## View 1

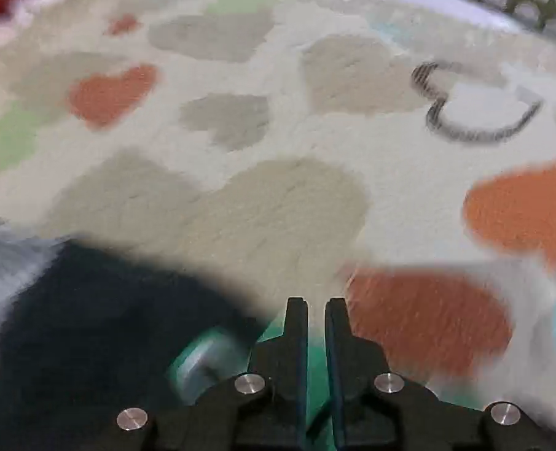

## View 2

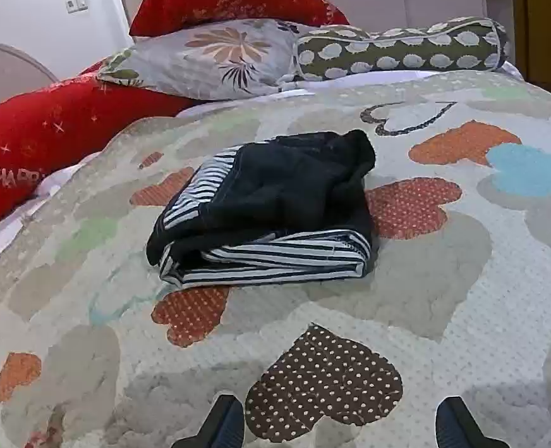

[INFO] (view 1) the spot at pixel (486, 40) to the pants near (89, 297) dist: 0.462 m
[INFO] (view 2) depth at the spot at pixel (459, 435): 0.082 m
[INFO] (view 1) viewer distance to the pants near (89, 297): 0.159 m
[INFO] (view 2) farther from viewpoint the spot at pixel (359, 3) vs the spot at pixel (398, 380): the spot at pixel (359, 3)
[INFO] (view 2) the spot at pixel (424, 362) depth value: 0.175 m
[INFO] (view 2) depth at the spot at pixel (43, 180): 0.761 m
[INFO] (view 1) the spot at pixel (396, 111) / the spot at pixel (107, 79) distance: 0.258 m
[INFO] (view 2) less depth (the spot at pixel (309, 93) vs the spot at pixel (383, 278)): the spot at pixel (383, 278)
